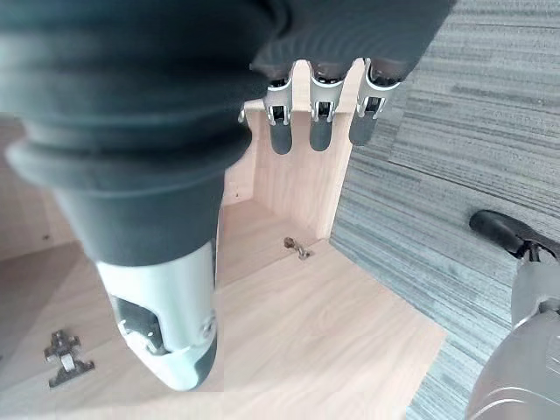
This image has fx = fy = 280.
depth gap the surface at <307, 324> vs the surface at <203, 358> = 48.2 cm
d(the surface at <227, 301>, the surface at <273, 159>) = 50.4 cm
closest between the surface at <227, 301> and the surface at <273, 159> = the surface at <227, 301>
the surface at <423, 142> range from camera = 64.0 cm
the surface at <171, 201> depth estimate = 6.2 cm
the surface at <263, 91> depth estimate = 6.5 cm
distance from the surface at <171, 201> to the surface at <307, 324> = 56.7 cm
